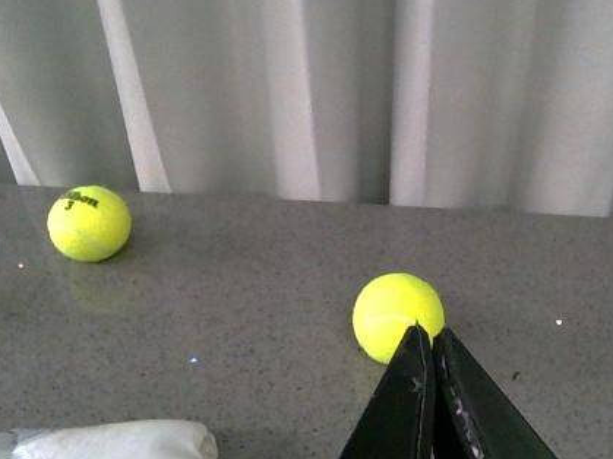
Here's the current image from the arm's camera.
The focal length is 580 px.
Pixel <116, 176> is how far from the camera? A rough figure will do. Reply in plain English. The depth is 716 mm.
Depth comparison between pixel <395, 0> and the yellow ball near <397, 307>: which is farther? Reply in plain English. My answer is pixel <395, 0>.
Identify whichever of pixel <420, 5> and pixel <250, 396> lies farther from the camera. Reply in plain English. Pixel <420, 5> is deeper.
